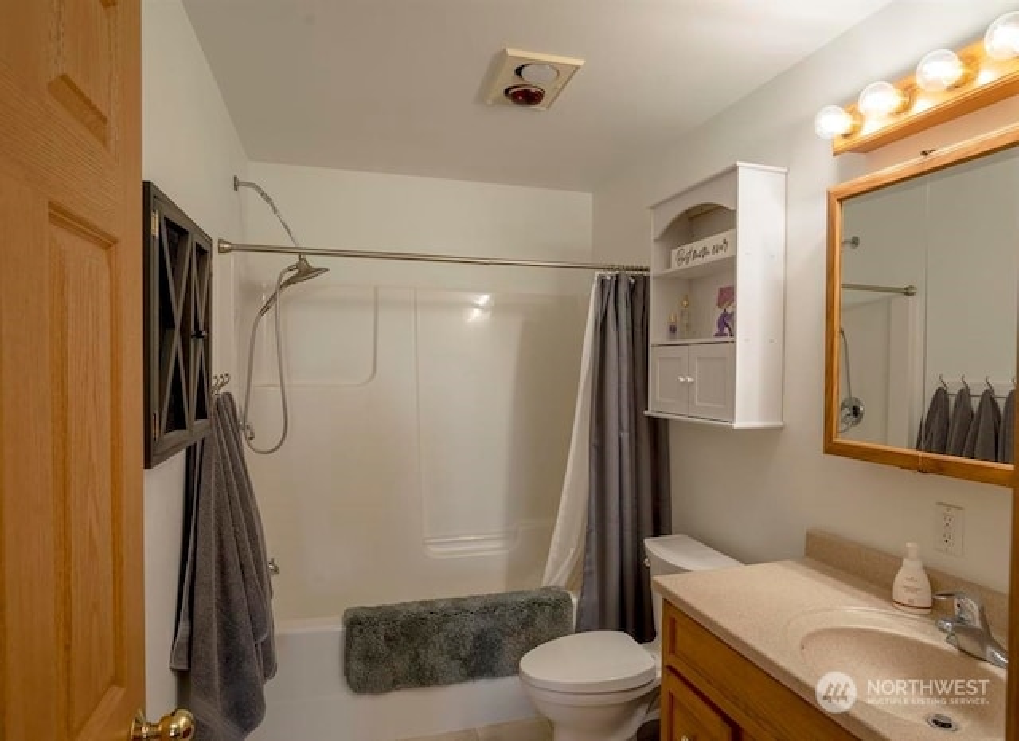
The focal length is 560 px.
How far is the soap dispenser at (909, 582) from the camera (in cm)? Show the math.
Edge pixels: (913, 542), (913, 611)
Physical size: about 16.4 cm
Apparent size = 611 - 542 = 69 px
Depth = focal length * physical size / apparent size = 560 * 16.4 / 69 = 133.1 cm
